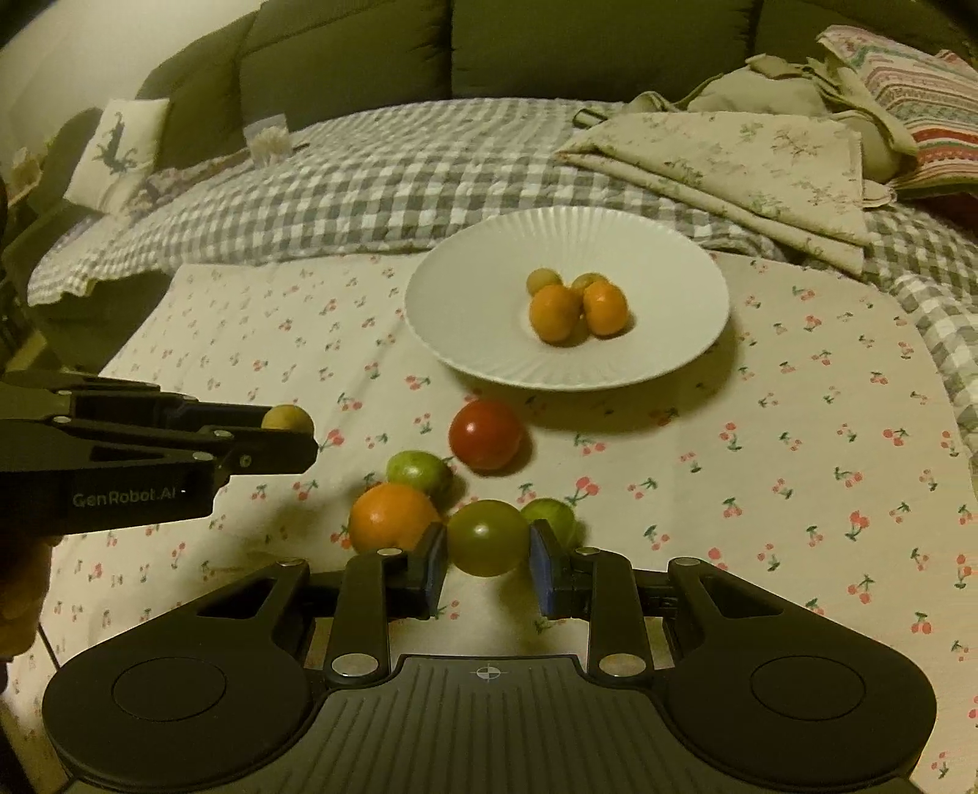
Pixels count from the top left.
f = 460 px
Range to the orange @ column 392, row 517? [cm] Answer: 19.2 centimeters
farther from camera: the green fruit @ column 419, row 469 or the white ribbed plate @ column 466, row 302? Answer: the white ribbed plate
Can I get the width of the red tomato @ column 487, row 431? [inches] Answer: 1.5 inches
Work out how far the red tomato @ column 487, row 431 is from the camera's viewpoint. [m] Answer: 0.228 meters
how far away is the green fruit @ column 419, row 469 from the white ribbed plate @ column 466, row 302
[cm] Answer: 14.0 centimeters
